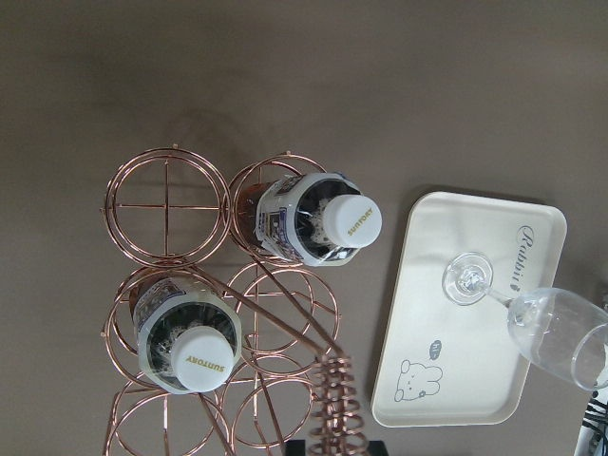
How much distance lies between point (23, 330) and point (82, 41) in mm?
280

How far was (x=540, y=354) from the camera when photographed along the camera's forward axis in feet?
1.304

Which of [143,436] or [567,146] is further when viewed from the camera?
[567,146]

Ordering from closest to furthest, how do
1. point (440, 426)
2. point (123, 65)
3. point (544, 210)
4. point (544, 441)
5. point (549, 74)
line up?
point (123, 65), point (549, 74), point (544, 210), point (440, 426), point (544, 441)

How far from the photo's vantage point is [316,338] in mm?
514

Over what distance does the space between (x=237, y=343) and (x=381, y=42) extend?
33.6cm

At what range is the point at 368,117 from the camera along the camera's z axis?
469mm

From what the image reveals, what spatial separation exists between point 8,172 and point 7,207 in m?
0.032

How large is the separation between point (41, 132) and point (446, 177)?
414 millimetres

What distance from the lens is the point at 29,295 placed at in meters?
0.426

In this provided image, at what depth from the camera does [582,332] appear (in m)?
0.368

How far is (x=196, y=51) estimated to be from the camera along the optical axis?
0.414 m

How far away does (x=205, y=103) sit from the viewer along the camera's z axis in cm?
42.6

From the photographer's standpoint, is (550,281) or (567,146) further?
(550,281)

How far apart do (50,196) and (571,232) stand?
0.598 metres

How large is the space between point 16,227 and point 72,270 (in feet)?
0.205

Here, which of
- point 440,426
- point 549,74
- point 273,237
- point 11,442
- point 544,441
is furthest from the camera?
point 544,441

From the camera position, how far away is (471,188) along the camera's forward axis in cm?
51.7

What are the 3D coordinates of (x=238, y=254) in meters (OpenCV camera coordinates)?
(-0.069, 0.025, 0.467)

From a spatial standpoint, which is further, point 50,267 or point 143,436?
point 143,436

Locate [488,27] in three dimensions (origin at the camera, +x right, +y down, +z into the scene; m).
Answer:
(0.200, -0.221, 0.479)

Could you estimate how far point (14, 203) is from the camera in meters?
0.405

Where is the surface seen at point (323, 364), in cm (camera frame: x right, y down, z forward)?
(1.1, 7.9, 26.0)
